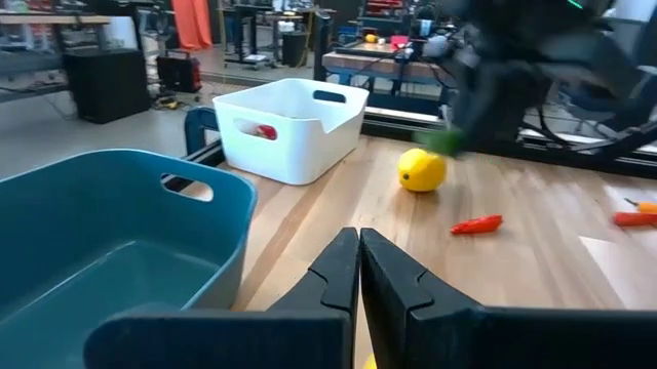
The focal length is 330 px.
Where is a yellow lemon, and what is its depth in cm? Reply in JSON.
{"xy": [423, 165], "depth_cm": 36.7}
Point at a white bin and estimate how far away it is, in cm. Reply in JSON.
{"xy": [291, 106], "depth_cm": 53.4}
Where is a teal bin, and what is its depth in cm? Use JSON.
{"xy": [117, 246], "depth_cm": 26.0}
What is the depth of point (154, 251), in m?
0.261
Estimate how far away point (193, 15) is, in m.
4.609
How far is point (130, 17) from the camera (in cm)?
325.9
